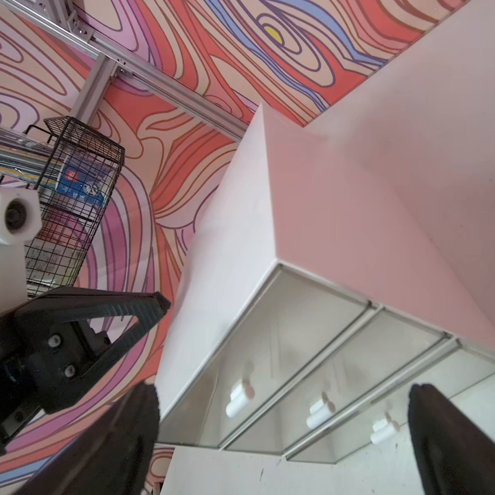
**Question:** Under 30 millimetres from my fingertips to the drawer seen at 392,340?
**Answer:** no

